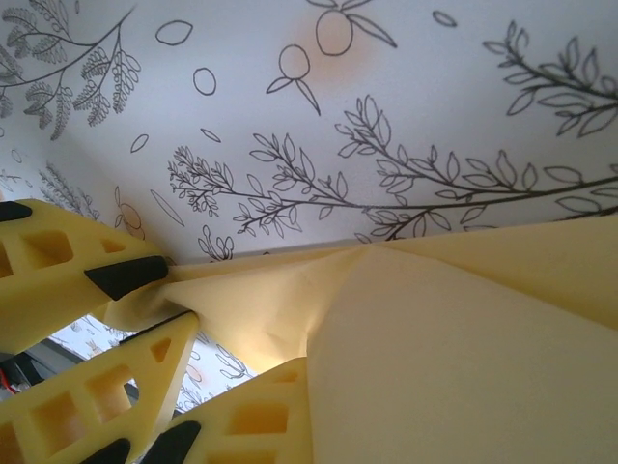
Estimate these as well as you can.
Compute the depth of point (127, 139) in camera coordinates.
4.0 inches

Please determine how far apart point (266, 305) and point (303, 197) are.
1.3 inches

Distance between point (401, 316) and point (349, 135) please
1.3 inches

